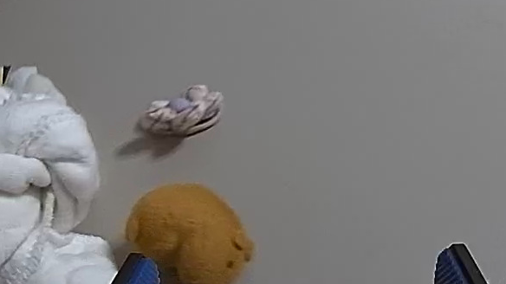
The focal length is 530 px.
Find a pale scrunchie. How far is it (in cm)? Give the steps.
Pixel: (181, 112)
Endpoints: (143, 131), (222, 98)
Apparent span = √((222 - 143)² + (131 - 98)²) = 86 px
Physical span ≈ 4.2 cm
Depth = focal length · physical span / apparent span = 530 · 4.2 / 86 = 25.9 cm
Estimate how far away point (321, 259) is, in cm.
20.1
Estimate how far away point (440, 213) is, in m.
0.210
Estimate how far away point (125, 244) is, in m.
0.214
